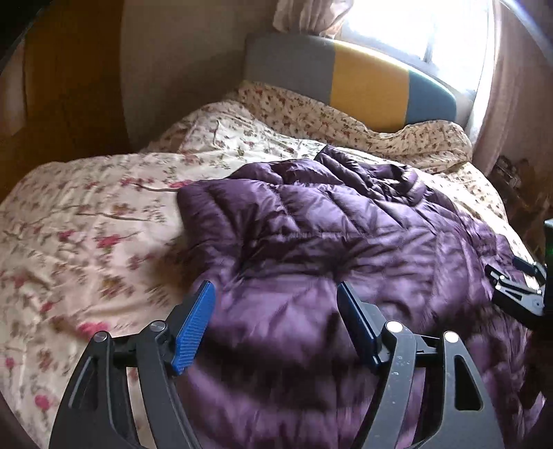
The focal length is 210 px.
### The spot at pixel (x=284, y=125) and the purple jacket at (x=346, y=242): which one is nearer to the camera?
purple jacket at (x=346, y=242)

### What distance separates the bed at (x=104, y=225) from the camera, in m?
0.192

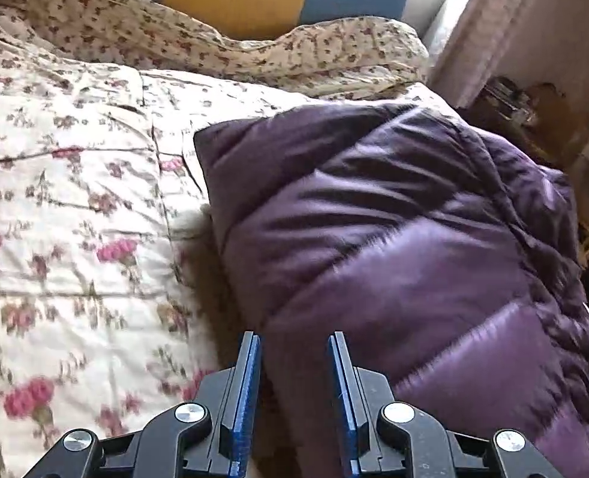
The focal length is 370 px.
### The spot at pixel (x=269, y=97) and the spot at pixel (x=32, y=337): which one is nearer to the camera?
spot at pixel (x=32, y=337)

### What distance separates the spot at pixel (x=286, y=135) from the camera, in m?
0.230

